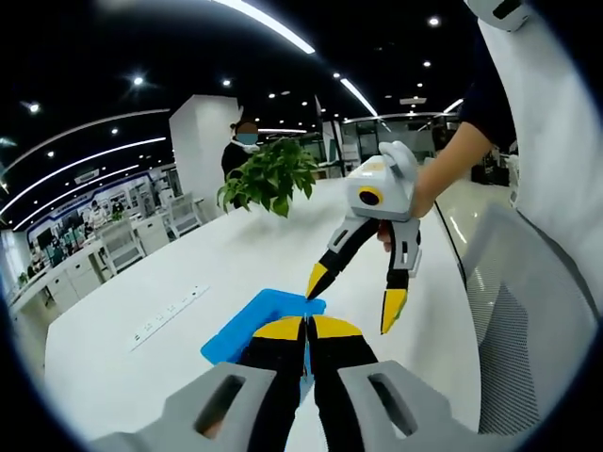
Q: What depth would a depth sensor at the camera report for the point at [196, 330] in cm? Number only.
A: 30.6
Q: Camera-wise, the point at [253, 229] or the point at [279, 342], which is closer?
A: point at [279, 342]
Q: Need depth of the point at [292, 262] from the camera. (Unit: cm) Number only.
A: 51.7
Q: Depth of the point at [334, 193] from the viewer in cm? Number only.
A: 121.8
